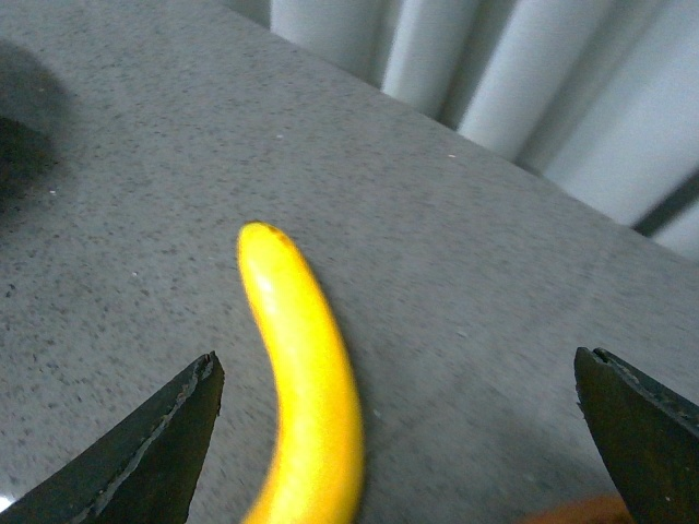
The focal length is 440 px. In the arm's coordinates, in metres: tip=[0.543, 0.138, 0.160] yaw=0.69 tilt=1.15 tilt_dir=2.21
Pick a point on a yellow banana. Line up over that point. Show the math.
Yellow banana: pixel (311, 486)
Where the gripper would land: (337, 455)
Gap right in the picture ≈ -0.010 m
Gap up in the picture ≈ -0.012 m
Picture right, in the arm's axes = (cos(yaw), sin(yaw)) = (cos(0.69), sin(0.69)) = (0.771, 0.637)
Picture up, in the arm's axes = (-sin(yaw), cos(yaw)) = (-0.637, 0.771)
Move = gap right * picture right + gap up * picture up = -0.010 * (0.771, 0.637) + (-0.012) * (-0.637, 0.771) = (0.000, -0.016) m
Target = tip + move = (0.543, 0.138) + (0.000, -0.016) = (0.543, 0.122) m
Length of the move = sqrt(0.000^2 + (-0.016)^2) = 0.016 m
Lined up before the move (within 0.02 m)? 0.016 < 0.02, so yes
